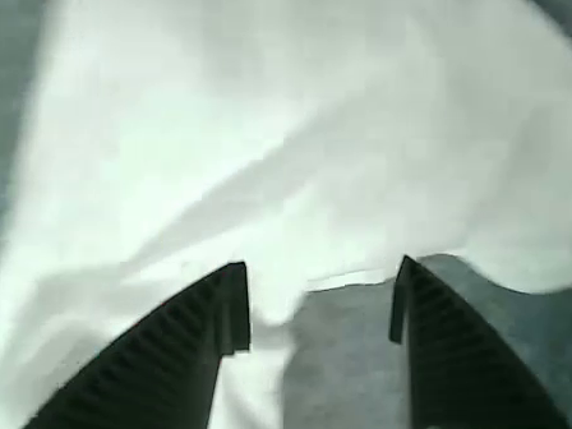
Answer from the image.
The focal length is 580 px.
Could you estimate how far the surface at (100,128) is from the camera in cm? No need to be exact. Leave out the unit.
22
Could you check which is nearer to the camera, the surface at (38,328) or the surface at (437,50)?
surface at (437,50)
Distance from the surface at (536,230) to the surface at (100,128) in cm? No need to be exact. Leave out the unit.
17
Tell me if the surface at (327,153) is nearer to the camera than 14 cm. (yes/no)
No
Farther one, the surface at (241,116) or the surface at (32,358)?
surface at (32,358)
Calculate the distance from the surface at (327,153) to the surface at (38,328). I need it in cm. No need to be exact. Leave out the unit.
14
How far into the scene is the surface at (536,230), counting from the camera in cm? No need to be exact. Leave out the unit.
21
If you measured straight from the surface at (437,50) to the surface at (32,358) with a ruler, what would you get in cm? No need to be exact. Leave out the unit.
20
